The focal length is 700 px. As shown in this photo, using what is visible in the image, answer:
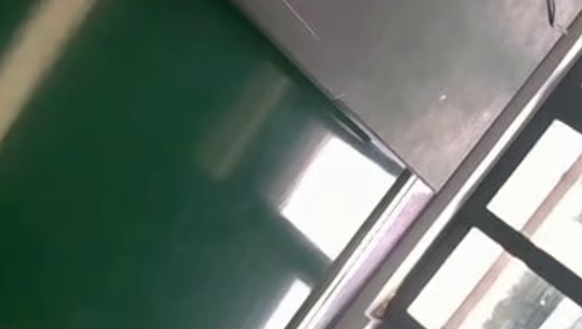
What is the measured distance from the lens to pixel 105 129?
12.90 inches

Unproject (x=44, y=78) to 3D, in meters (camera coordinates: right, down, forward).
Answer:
(-0.100, -0.034, 0.286)

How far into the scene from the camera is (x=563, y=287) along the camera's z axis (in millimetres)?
2000

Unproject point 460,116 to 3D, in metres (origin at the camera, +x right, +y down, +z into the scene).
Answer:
(0.148, -0.040, 0.607)

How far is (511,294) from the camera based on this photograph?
203.0 cm

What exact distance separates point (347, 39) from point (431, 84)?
5.75 inches

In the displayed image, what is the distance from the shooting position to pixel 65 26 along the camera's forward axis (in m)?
0.279

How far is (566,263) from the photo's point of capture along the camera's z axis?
6.550 feet

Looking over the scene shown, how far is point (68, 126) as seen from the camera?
1.020 ft

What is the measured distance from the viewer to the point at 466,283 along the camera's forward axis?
2.064 meters

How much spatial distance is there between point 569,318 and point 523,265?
0.665 feet

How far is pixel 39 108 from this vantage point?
0.293 metres

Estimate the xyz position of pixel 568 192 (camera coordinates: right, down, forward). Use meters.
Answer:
(0.823, 0.086, 2.040)

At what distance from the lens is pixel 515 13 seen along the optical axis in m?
0.548

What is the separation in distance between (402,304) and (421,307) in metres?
0.061

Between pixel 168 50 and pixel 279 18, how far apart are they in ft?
0.177
